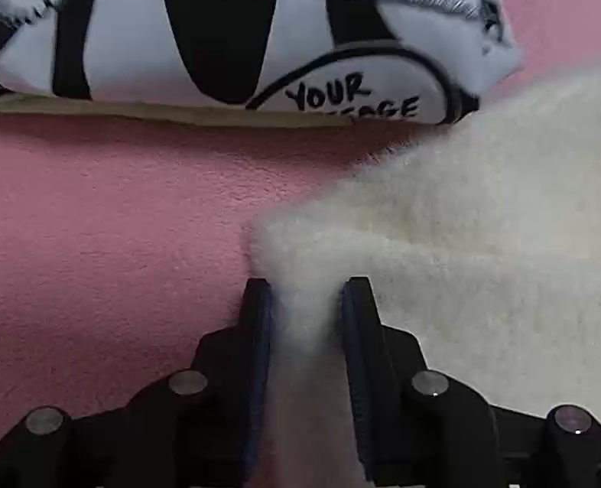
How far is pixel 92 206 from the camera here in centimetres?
12.9

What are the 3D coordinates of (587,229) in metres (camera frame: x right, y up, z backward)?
(0.088, 0.002, -0.125)

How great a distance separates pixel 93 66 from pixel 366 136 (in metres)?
0.081

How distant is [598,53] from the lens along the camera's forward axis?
160mm

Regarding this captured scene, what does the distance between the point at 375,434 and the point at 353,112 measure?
2.96 inches

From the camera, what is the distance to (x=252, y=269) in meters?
0.126

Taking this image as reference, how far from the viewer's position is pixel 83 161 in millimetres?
132

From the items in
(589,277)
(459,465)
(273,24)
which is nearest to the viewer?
(459,465)

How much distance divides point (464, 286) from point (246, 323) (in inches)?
2.32

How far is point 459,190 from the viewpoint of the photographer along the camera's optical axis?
13.0 cm

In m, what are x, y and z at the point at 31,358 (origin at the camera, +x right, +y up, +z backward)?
(-0.077, -0.035, -0.118)

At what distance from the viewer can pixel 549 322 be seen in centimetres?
11.9

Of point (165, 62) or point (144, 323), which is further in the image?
point (144, 323)

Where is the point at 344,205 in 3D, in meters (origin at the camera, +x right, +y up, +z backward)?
(0.012, 0.010, -0.128)

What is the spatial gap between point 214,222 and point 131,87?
4.4cm

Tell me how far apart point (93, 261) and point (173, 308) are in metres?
0.027

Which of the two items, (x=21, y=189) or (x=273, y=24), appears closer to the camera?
(x=273, y=24)

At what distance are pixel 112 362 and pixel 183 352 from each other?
0.067 feet

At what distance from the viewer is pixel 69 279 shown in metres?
0.124

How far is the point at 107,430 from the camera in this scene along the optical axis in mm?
74

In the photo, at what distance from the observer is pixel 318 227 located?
0.403 ft

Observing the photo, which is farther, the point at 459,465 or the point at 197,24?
the point at 197,24

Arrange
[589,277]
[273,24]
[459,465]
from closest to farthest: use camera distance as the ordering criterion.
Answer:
[459,465], [273,24], [589,277]
